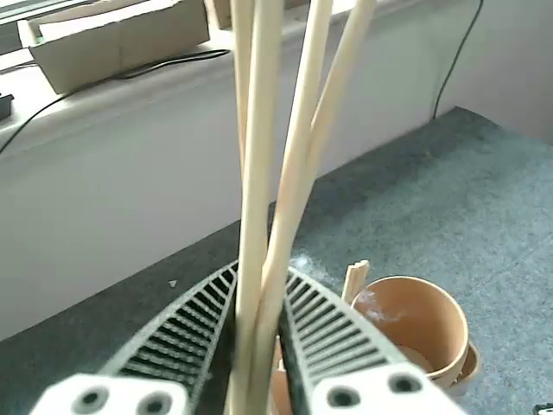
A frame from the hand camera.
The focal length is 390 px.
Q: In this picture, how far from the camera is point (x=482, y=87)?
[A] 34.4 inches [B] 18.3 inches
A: A
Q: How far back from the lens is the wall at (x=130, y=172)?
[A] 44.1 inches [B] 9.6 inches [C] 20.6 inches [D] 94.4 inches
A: C
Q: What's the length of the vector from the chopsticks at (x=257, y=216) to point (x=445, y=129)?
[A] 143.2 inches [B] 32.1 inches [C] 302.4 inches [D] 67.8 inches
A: B
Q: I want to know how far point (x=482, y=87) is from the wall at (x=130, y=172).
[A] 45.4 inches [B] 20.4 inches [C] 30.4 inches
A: C
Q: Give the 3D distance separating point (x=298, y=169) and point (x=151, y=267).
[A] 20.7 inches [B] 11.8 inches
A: A
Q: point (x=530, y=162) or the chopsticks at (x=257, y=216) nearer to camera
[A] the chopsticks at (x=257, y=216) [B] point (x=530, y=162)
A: A
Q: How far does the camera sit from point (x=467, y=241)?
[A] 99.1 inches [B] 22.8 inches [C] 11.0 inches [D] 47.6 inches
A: B
